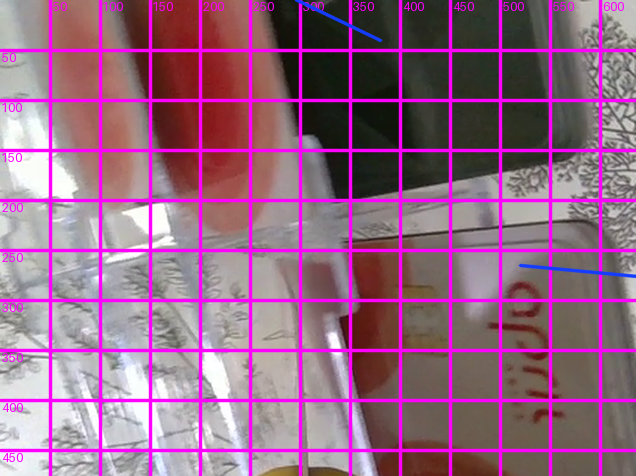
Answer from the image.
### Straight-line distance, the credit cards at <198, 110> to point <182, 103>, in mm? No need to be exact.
5 mm.

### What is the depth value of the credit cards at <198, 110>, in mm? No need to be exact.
97 mm.

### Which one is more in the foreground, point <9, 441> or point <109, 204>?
Point <109, 204>.

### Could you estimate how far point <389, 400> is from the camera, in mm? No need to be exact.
99 mm.

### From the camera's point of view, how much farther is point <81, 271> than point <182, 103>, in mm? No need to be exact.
73 mm.

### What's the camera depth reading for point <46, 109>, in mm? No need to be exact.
168 mm.

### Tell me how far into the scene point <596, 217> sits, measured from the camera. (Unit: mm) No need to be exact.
185 mm.

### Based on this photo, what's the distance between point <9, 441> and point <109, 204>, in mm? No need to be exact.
101 mm.

